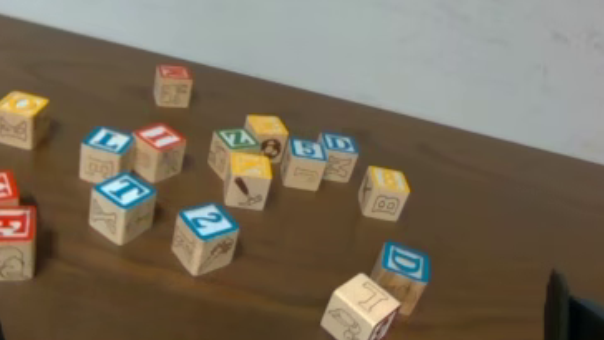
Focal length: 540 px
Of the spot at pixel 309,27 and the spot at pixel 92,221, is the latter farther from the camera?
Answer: No
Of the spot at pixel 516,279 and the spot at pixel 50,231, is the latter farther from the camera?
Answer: No
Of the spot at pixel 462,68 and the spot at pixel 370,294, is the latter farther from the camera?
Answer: No
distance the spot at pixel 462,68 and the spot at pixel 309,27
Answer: 179 mm
